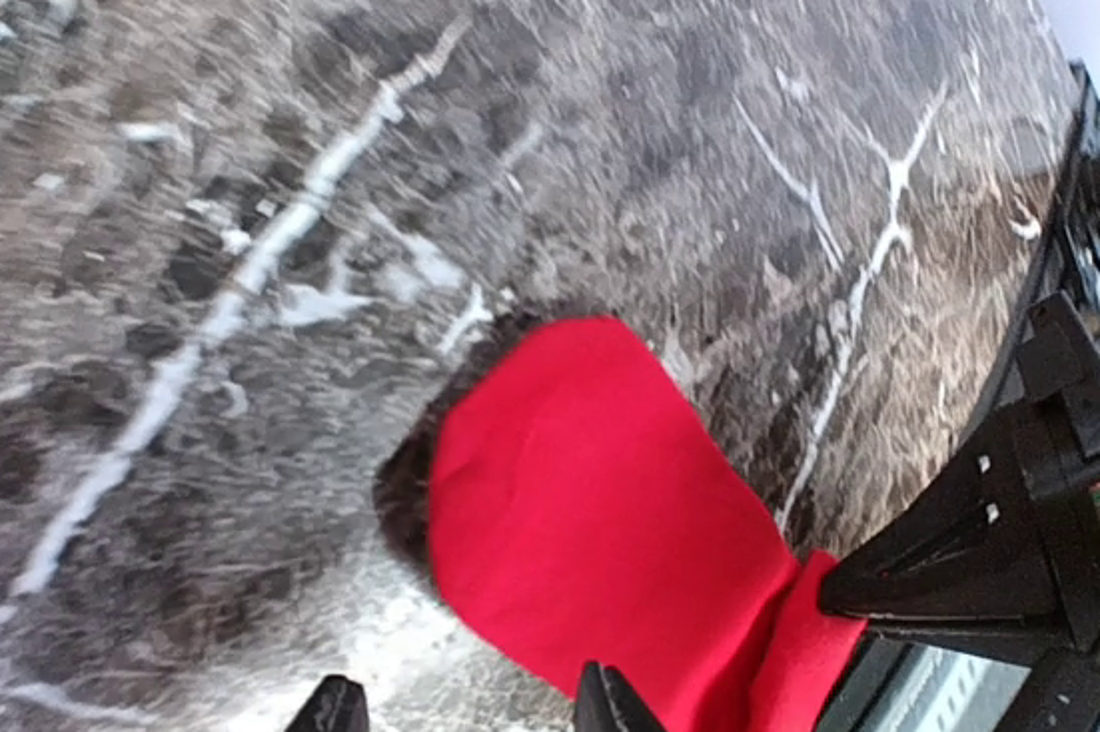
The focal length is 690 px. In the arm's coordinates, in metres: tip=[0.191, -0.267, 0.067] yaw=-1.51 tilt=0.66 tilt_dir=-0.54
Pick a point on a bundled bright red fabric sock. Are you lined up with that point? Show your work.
Bundled bright red fabric sock: pixel (599, 535)
Going straight down, the gripper lands at: (359, 598)
Offset right in the image ≈ 0.060 m
Offset up in the image ≈ 0.010 m
Image right, in the arm's axes = (cos(yaw), sin(yaw)) = (cos(-1.51), sin(-1.51)) = (0.061, -0.998)
Image up, in the arm's axes = (-sin(yaw), cos(yaw)) = (0.998, 0.061)
Move = offset right · image right + offset up · image up = 0.060 · (0.061, -0.998) + 0.010 · (0.998, 0.061) = (0.014, -0.059) m
Goal = tip + move = (0.191, -0.267) + (0.014, -0.059) = (0.205, -0.326) m
Distance to move = √(0.014² + (-0.059)²) = 0.061 m
Lined up (within 0.02 m)? 0.061 ≥ 0.02, so no
